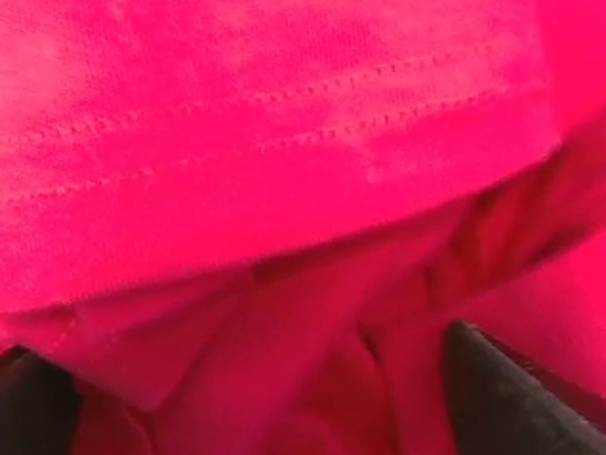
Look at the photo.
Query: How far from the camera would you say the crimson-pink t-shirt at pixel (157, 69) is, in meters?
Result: 0.103
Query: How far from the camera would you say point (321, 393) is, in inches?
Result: 5.5
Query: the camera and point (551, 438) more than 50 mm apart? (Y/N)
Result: Y
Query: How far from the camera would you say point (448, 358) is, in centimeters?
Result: 14.5
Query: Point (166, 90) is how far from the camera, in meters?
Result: 0.103
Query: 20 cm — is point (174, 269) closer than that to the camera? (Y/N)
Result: Y
